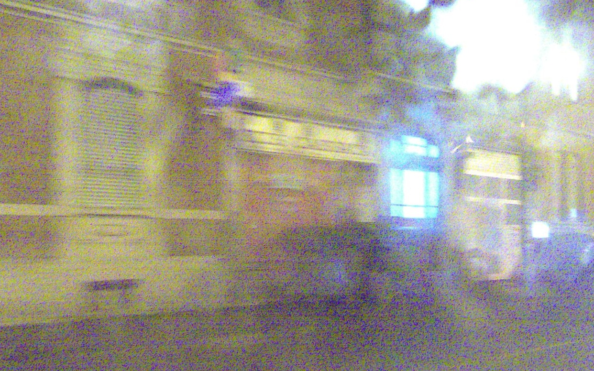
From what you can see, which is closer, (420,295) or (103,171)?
(103,171)

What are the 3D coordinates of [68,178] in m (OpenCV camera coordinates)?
(-3.44, -0.11, 6.81)

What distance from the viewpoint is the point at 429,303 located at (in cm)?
898

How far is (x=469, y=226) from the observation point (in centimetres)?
1298

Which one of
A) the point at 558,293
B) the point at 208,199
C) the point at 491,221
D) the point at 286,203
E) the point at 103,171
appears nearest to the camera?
the point at 103,171

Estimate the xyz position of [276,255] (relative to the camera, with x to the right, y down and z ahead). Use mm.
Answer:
(-402, 1296, 9086)

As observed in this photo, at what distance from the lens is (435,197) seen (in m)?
12.2

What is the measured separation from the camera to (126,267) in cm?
717

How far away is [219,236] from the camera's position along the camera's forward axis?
8.31 m

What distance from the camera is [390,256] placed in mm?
9292

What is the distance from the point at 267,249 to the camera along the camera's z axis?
8916mm

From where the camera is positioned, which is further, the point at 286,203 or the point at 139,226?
the point at 286,203

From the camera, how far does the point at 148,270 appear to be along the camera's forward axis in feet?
24.0

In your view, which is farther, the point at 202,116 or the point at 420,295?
the point at 420,295

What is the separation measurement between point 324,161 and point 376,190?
153 centimetres

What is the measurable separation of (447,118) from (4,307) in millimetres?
10443

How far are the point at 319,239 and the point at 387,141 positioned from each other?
3691 millimetres

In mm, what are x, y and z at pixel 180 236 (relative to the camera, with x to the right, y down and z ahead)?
(-1998, 834, 7856)

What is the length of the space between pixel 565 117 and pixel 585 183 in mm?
2233

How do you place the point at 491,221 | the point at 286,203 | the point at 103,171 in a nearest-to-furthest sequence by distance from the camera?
the point at 103,171, the point at 286,203, the point at 491,221

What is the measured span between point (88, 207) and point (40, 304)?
1541 mm

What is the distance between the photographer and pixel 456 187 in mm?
12266

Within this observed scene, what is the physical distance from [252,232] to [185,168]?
1748mm
